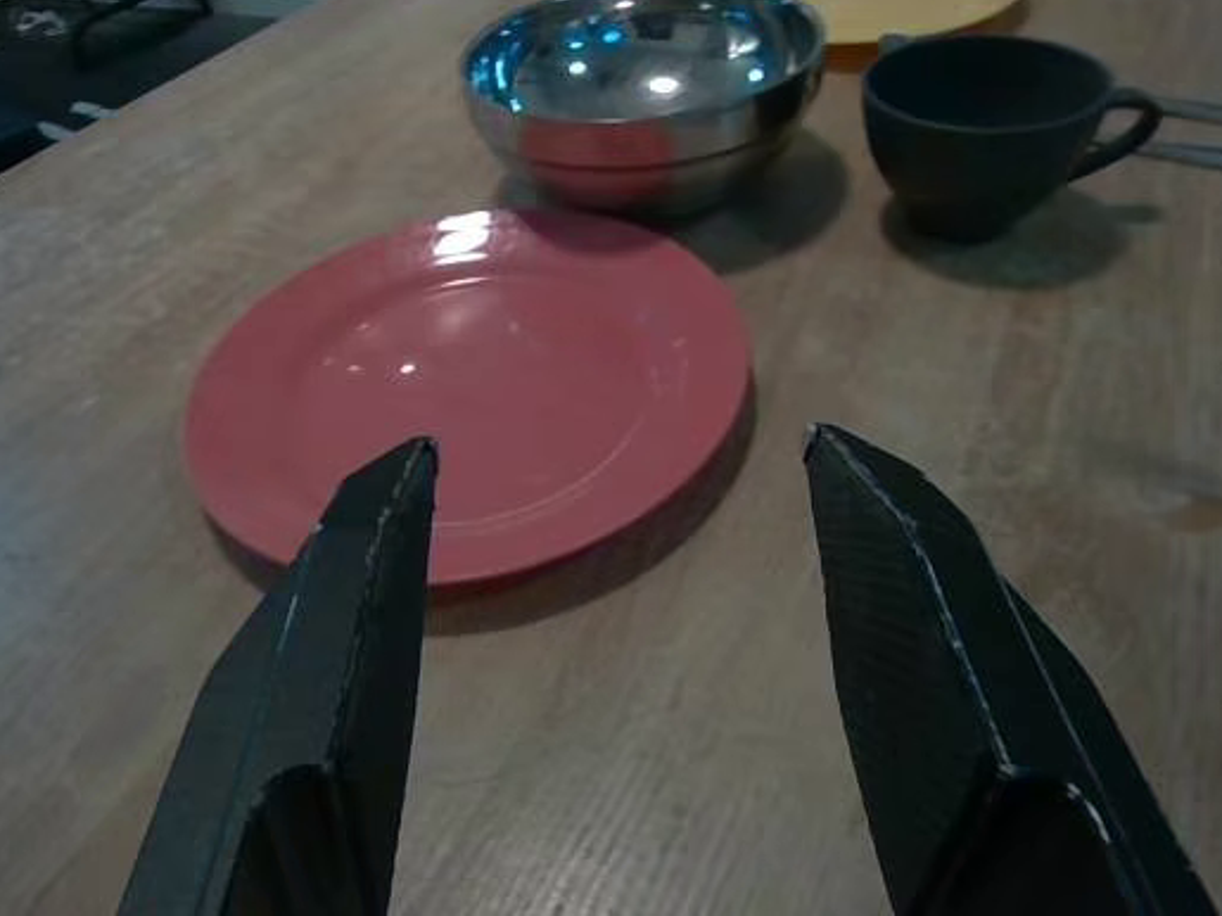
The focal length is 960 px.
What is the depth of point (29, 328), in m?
0.445
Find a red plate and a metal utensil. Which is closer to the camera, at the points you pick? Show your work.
Red plate: at (565, 347), depth ≈ 37.7 cm
Metal utensil: at (644, 96), depth ≈ 47.3 cm
Compare the depths: 37.7 < 47.3
Closer to the camera: red plate
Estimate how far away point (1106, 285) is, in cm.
37.9
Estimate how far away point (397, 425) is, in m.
0.353
